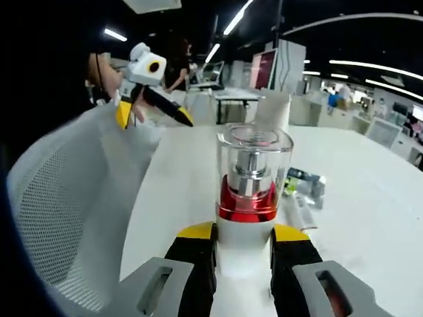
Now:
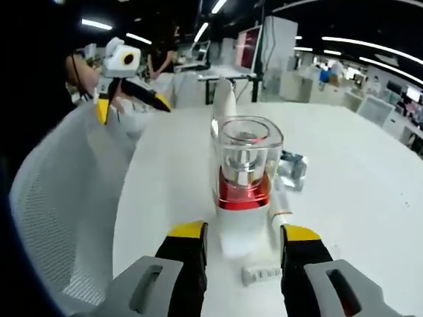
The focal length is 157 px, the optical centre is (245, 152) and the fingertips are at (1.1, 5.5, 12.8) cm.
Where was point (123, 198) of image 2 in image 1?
[137, 208]
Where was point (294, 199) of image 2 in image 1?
[316, 215]
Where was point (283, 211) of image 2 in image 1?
[307, 226]
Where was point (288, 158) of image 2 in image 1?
[305, 178]
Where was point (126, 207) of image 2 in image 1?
[140, 217]
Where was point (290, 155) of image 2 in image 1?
[307, 175]
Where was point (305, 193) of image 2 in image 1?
[325, 210]
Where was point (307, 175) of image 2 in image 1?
[325, 194]
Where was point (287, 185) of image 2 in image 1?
[307, 202]
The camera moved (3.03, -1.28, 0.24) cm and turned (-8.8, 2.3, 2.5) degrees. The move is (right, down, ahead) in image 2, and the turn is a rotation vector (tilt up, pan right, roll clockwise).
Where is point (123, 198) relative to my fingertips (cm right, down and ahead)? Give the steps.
Match in image 1: (137, 208)
Lens distortion: too large to triangulate
Depth: about 21.2 cm
Right of the camera: about -22.1 cm
Down from the camera: about 8.3 cm
Offset = (right, down, depth) - fingertips = (-22.1, 8.3, 21.2) - (1.1, 5.5, 12.8) = (-23.2, 2.8, 8.4) cm
Between the fingers? no
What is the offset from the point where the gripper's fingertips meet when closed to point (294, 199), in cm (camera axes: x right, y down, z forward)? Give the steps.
Match in image 1: (316, 215)
Lens distortion: too large to triangulate
Depth: about 25.6 cm
Right of the camera: about 8.6 cm
Down from the camera: about 8.1 cm
Offset = (right, down, depth) - fingertips = (8.6, 8.1, 25.6) - (1.1, 5.5, 12.8) = (7.5, 2.6, 12.8) cm
Between the fingers? no
